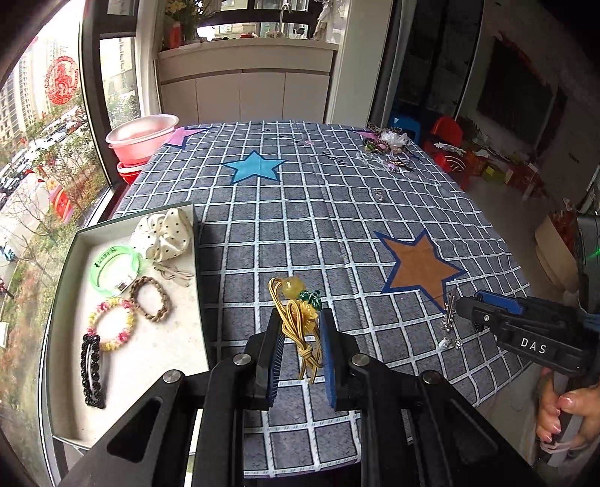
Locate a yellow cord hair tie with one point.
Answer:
(298, 322)

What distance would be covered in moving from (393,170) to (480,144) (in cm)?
273.2

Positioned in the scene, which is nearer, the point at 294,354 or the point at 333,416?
the point at 333,416

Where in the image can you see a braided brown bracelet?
(150, 304)

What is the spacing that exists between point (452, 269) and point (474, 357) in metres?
0.137

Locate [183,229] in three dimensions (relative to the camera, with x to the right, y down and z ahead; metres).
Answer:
(-0.135, -0.031, 0.237)

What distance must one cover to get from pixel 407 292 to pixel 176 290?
275 mm

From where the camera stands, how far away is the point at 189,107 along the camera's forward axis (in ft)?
3.776

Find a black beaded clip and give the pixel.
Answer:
[92, 371]

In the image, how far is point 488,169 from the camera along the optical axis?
1901mm

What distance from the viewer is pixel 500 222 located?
142.6 centimetres

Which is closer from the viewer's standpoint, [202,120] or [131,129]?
[131,129]

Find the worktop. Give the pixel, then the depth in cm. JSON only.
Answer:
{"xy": [338, 210], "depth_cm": 35.0}

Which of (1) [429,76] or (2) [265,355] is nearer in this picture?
(2) [265,355]

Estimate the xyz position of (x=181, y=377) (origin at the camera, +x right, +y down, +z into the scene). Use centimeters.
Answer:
(-4.3, 4.2, 6.5)

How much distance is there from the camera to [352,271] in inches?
10.89

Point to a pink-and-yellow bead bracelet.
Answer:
(111, 324)

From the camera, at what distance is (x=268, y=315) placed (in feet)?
0.757

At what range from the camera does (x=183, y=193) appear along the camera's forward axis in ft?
1.130

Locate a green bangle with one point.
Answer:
[116,268]

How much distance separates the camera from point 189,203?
0.928 ft

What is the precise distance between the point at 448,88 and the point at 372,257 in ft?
7.451

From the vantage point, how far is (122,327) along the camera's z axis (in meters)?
0.187
